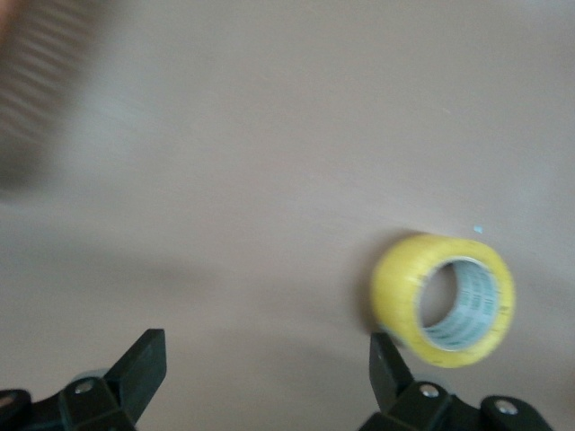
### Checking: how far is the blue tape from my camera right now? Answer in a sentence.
The camera can't see the blue tape from here.

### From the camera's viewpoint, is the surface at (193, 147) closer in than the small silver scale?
This photo doesn't show any small silver scale.

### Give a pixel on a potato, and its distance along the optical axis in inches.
I can't tell, because I don't see any potato.

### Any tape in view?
yes

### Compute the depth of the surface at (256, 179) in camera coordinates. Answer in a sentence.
The depth is 11.8 in.

